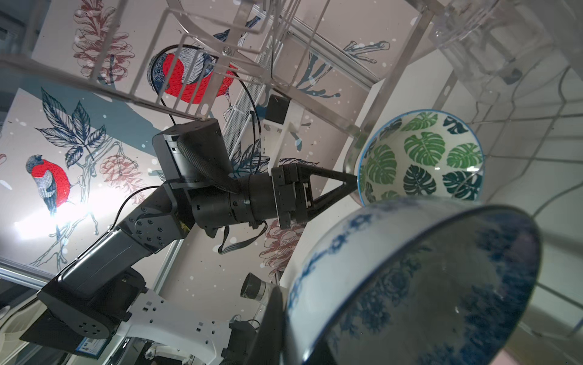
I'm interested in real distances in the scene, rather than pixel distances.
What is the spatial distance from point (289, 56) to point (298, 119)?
542mm

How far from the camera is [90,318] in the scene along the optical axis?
0.317 metres

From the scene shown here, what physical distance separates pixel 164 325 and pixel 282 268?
45.4 cm

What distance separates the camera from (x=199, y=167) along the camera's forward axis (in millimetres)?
215

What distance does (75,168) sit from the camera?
2.106 feet

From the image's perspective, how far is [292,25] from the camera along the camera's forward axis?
65.5 cm

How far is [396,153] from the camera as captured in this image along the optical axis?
0.797 feet

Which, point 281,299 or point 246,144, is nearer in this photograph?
point 281,299

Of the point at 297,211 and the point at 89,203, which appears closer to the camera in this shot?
the point at 297,211

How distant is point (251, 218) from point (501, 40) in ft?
0.944

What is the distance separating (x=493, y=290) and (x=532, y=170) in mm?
193

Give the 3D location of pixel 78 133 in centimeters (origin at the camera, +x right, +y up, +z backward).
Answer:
(-65.5, 13.2, -63.0)

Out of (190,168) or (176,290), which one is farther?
(176,290)

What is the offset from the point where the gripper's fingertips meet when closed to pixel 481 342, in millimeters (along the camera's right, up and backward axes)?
(96, -25, -8)

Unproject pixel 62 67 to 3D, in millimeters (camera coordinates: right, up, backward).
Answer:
(-670, 308, -601)

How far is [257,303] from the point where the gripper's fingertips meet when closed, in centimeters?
80.5

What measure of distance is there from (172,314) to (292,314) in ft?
1.491

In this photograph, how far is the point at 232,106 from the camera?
0.686 meters

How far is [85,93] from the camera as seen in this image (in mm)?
619

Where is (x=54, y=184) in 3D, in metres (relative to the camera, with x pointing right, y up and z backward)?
(-0.738, -0.014, -0.639)

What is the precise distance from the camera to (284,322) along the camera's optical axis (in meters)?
0.072

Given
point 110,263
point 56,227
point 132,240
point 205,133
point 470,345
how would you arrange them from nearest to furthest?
point 470,345 → point 205,133 → point 132,240 → point 110,263 → point 56,227

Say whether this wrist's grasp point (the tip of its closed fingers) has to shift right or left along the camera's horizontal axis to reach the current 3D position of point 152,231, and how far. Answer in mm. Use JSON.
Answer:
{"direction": "left", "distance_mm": 165}

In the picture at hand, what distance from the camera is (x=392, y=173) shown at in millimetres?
247

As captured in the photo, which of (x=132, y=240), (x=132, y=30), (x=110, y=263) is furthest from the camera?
(x=132, y=30)

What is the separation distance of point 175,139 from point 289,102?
0.429 ft

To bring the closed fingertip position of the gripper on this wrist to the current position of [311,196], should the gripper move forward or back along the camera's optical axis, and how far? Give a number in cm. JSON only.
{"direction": "forward", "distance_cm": 15.4}
